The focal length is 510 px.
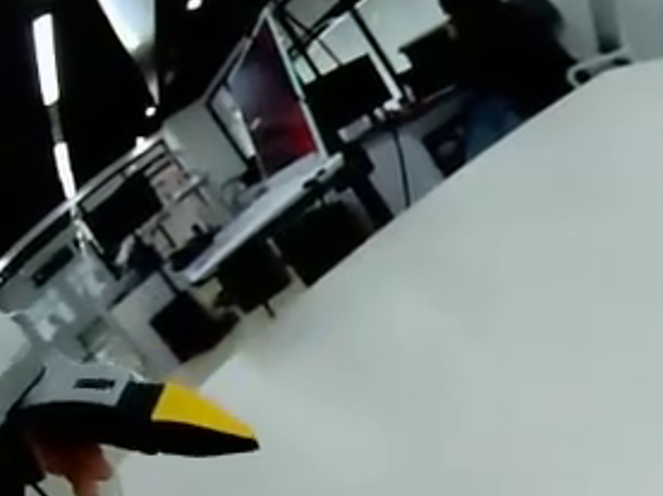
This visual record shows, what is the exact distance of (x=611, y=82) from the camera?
2.618ft

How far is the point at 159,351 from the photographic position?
10.041 ft

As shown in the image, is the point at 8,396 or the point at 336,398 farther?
the point at 336,398

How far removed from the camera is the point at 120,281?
3.15m

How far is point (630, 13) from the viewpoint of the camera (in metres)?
1.57

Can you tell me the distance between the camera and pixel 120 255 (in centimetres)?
301.7

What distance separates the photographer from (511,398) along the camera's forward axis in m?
0.25

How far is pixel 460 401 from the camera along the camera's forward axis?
270 mm

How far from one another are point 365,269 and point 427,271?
0.12 m

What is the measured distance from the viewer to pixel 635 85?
704 millimetres

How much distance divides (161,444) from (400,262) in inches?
14.31

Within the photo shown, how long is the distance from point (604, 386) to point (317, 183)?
495 mm

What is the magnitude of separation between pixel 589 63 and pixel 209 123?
339.2 centimetres

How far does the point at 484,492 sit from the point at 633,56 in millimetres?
1994

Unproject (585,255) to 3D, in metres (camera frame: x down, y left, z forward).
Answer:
(0.000, -0.179, 0.331)

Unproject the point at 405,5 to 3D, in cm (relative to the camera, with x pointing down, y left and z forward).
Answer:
(-169.1, -43.6, 319.8)

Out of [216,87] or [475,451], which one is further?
[216,87]

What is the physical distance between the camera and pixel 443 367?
0.31m

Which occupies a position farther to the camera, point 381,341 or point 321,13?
point 321,13

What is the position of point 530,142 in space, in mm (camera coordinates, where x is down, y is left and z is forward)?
(-162, -277, 683)

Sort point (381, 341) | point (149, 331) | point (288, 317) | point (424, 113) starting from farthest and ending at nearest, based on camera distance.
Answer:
point (149, 331) > point (424, 113) > point (288, 317) > point (381, 341)

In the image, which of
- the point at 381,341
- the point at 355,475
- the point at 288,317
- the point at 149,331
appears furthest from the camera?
the point at 149,331

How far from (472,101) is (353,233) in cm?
73.7
